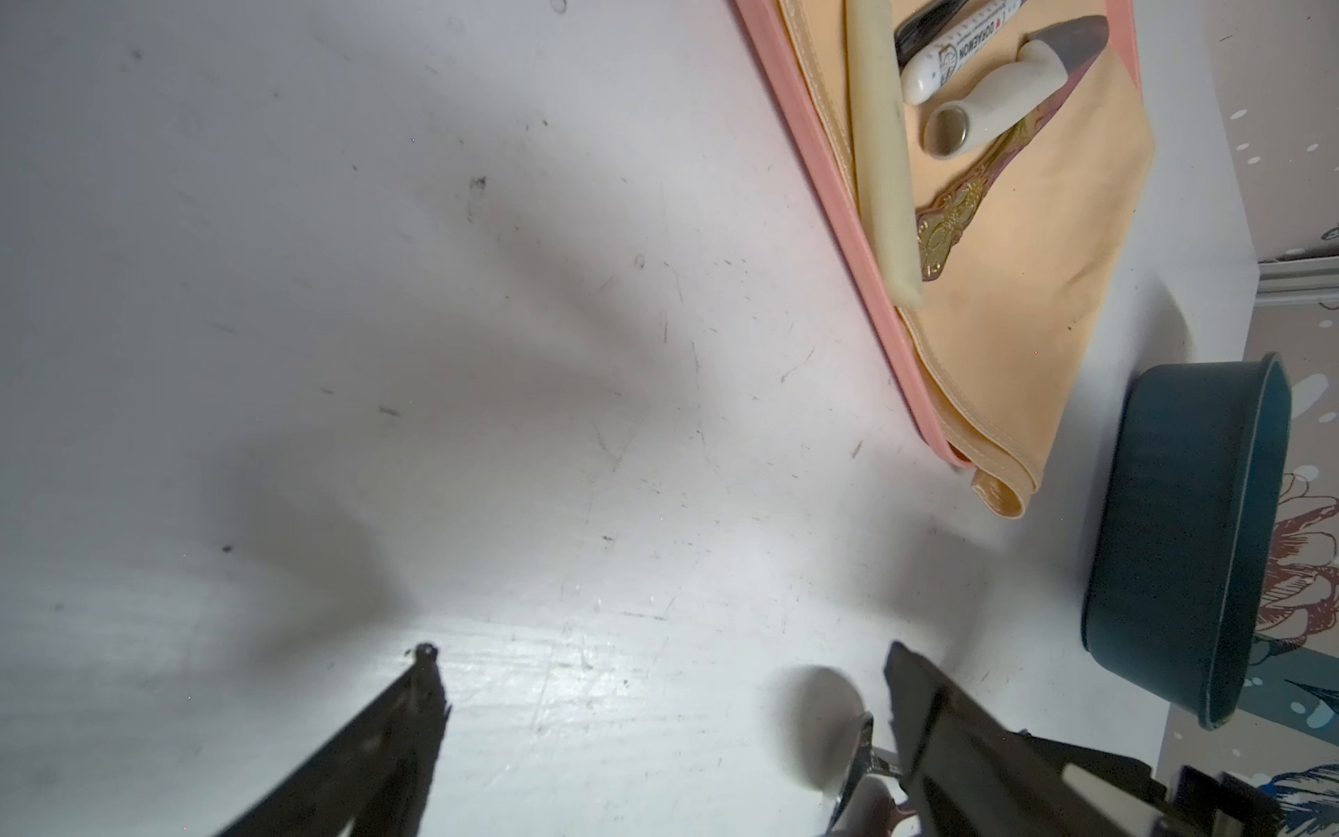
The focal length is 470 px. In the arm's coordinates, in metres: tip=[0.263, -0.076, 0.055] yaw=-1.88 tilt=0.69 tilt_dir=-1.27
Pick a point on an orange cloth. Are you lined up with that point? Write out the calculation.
Orange cloth: at (1001, 326)
Where the gripper would land, going straight down: (580, 590)
Error right in the image: about 0.210 m
Error up in the image: about 0.075 m
Image right, in the arm's axes = (cos(yaw), sin(yaw)) = (cos(-1.88), sin(-1.88)) = (-0.304, -0.953)
Image up, in the arm's axes = (-sin(yaw), cos(yaw)) = (0.953, -0.304)
Move = error right * image right + error up * image up = 0.210 * (-0.304, -0.953) + 0.075 * (0.953, -0.304) = (0.008, -0.223) m
Goal = tip + move = (0.263, -0.076) + (0.008, -0.223) = (0.271, -0.299) m
Distance to move = sqrt(0.008^2 + (-0.223)^2) = 0.223 m
Lined up (within 0.02 m)? 0.223 >= 0.02, so no
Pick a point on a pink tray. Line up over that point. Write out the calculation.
Pink tray: at (783, 62)
Where the gripper would land, going straight down: (580, 590)
Error right in the image: about 0.064 m
Error up in the image: about 0.144 m
Image right, in the arm's axes = (cos(yaw), sin(yaw)) = (cos(-1.88), sin(-1.88)) = (-0.304, -0.953)
Image up, in the arm's axes = (-sin(yaw), cos(yaw)) = (0.953, -0.304)
Move = error right * image right + error up * image up = 0.064 * (-0.304, -0.953) + 0.144 * (0.953, -0.304) = (0.118, -0.105) m
Goal = tip + move = (0.263, -0.076) + (0.118, -0.105) = (0.381, -0.181) m
Distance to move = sqrt(0.118^2 + (-0.105)^2) = 0.158 m
Already lined up (within 0.02 m)? 0.158 >= 0.02, so no
